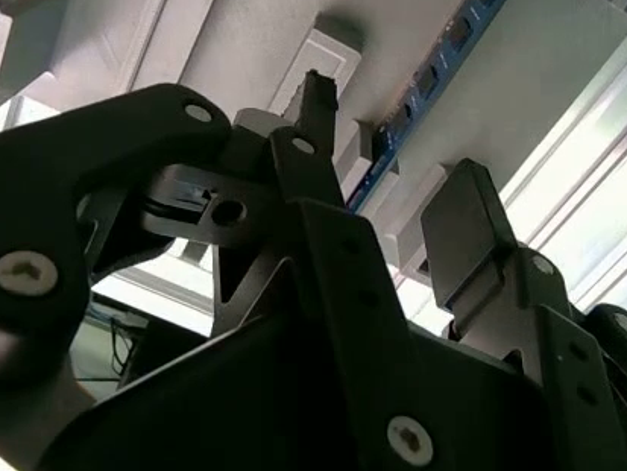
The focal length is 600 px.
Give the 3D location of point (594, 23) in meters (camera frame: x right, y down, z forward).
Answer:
(0.089, -0.067, 0.180)

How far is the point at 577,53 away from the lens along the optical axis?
0.186m

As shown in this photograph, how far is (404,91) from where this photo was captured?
198 millimetres

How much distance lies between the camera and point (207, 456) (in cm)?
6.4

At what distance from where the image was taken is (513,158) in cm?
21.1

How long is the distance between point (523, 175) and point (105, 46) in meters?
0.154

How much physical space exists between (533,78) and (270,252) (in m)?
0.132

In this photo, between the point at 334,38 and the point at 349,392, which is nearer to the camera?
the point at 349,392

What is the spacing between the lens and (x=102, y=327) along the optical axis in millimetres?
1199

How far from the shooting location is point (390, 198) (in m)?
0.223

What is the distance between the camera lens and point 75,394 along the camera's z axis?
0.238 feet

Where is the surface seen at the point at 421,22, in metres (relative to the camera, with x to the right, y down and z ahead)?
(0.034, -0.067, 0.184)

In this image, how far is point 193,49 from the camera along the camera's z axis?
19.2 centimetres

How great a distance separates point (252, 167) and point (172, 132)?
17 millimetres

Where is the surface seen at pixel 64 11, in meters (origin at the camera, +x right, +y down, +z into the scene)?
(-0.079, -0.071, 0.189)

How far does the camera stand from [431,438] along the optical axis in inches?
2.74

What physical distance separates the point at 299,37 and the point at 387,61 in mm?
30

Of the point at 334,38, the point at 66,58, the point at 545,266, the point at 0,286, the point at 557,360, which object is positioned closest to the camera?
the point at 0,286

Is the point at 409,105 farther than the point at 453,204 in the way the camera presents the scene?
Yes

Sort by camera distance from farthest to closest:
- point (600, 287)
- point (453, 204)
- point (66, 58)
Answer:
point (600, 287)
point (66, 58)
point (453, 204)

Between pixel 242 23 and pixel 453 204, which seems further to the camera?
pixel 242 23

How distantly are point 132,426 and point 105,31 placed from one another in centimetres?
16.2
